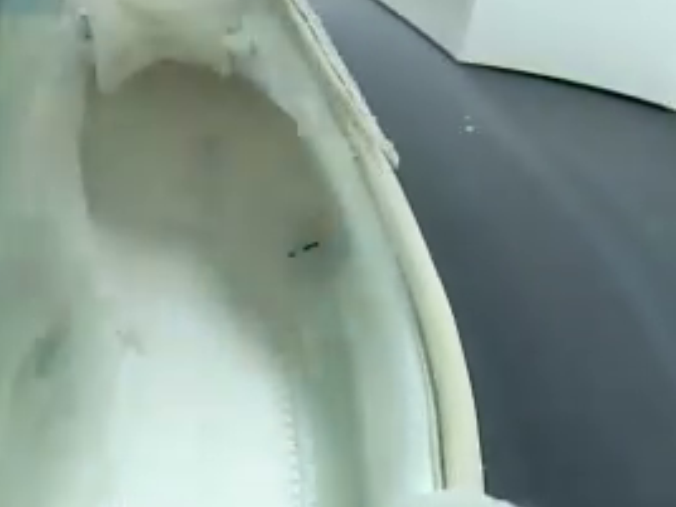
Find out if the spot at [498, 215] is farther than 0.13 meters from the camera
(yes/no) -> yes
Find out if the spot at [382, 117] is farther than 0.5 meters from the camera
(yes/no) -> no
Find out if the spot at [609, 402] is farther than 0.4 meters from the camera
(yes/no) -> no
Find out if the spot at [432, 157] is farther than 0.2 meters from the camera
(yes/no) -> yes
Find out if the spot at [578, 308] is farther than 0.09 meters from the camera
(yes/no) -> yes
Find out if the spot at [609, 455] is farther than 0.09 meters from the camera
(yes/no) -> yes
